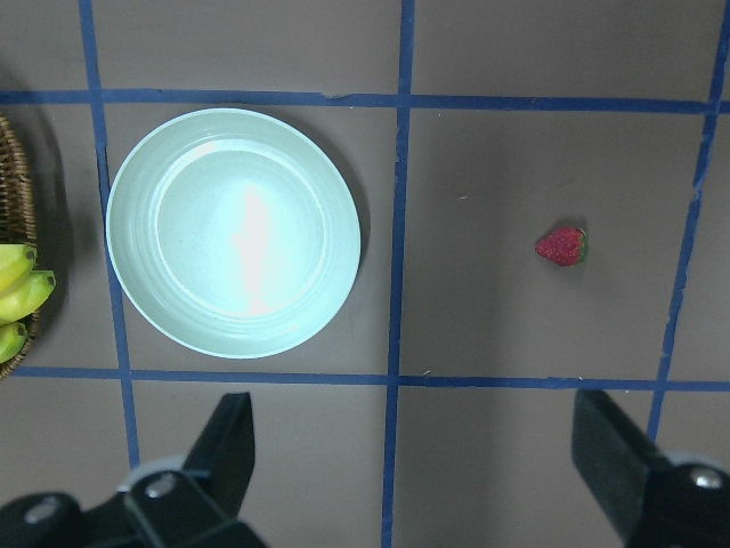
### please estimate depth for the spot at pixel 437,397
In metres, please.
About 0.476 m from the camera.

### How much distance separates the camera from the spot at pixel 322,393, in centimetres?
That's 47.5 cm.

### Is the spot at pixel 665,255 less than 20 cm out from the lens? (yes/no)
No

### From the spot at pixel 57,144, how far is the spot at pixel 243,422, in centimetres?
Around 38.5 cm.

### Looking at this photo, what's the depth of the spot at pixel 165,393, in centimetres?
It's 47.7 cm away.

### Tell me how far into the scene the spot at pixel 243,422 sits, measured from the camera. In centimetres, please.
Somewhere near 13.4 cm.

